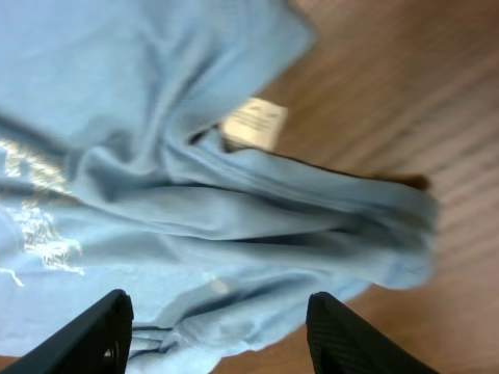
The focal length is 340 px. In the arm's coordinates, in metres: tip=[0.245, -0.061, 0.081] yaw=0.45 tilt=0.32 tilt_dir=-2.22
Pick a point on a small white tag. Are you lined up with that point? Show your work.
Small white tag: pixel (253, 125)
Going straight down, the gripper lands at: (270, 163)
Gap right in the image ~ -0.010 m
Gap up in the image ~ 0.018 m
Image right, in the arm's axes = (cos(yaw), sin(yaw)) = (cos(0.45), sin(0.45)) = (0.900, 0.435)
Image up, in the arm's axes = (-sin(yaw), cos(yaw)) = (-0.435, 0.900)
Move = gap right * image right + gap up * image up = -0.010 * (0.900, 0.435) + 0.018 * (-0.435, 0.900) = (-0.017, 0.012) m
New position = tip + move = (0.245, -0.061) + (-0.017, 0.012) = (0.228, -0.049) m
Length of the move = sqrt((-0.017)**2 + 0.012**2) = 0.021 m
Lined up (within 0.02 m)? 0.021 >= 0.02, so no
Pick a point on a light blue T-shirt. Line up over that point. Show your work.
Light blue T-shirt: pixel (72, 192)
Going straight down, the gripper lands at: (270, 163)
Gap right in the image ~ -0.123 m
Gap up in the image ~ -0.038 m
Image right, in the arm's axes = (cos(yaw), sin(yaw)) = (cos(0.45), sin(0.45)) = (0.900, 0.435)
Image up, in the arm's axes = (-sin(yaw), cos(yaw)) = (-0.435, 0.900)
Move = gap right * image right + gap up * image up = -0.123 * (0.900, 0.435) + (-0.038) * (-0.435, 0.900) = (-0.094, -0.088) m
New position = tip + move = (0.245, -0.061) + (-0.094, -0.088) = (0.151, -0.149) m
Length of the move = sqrt((-0.094)**2 + (-0.088)**2) = 0.129 m
Lined up before the move (within 0.02 m)? 0.129 >= 0.02, so no
